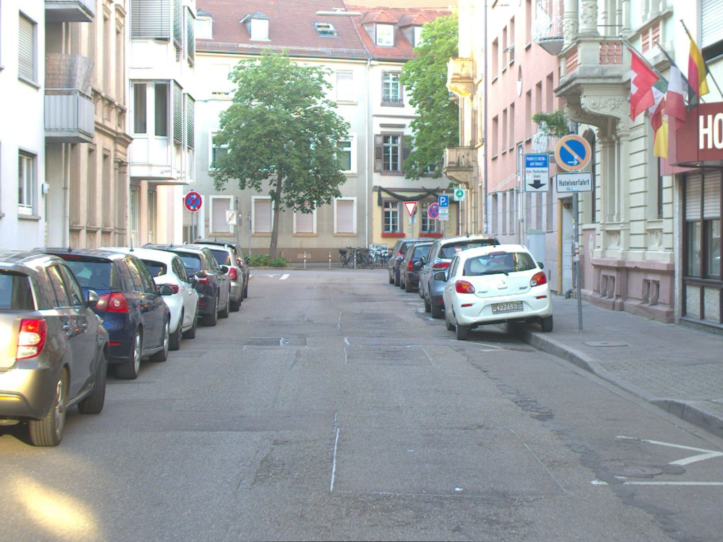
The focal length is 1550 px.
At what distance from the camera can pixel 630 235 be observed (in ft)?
105

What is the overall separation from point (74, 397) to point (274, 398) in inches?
152

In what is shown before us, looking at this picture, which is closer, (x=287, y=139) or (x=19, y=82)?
(x=19, y=82)

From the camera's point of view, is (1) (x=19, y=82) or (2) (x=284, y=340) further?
(1) (x=19, y=82)

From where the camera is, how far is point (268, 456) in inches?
441

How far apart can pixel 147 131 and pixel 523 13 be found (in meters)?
13.2

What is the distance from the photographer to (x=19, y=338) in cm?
1135

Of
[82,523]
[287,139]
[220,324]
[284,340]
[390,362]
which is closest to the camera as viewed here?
[82,523]

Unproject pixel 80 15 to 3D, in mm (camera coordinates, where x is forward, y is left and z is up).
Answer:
(34133, 6206, 5607)

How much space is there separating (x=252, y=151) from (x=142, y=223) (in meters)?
35.3

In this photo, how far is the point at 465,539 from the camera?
27.0 ft

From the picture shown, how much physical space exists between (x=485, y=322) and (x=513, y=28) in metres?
30.2

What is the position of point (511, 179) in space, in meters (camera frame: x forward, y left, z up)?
(54.07, -5.24, 3.15)

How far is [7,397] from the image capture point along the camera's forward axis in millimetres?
11074

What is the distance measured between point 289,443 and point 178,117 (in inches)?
1485

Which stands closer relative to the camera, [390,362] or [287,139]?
[390,362]

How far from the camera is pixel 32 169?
98.4 ft

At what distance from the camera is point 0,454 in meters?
11.6

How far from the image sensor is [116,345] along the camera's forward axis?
576 inches

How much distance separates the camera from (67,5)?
32.8m

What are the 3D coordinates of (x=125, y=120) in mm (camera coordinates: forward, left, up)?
(41889, 6379, 4059)

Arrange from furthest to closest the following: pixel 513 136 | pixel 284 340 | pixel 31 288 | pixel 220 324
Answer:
pixel 513 136 → pixel 220 324 → pixel 284 340 → pixel 31 288

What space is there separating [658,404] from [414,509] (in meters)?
6.86
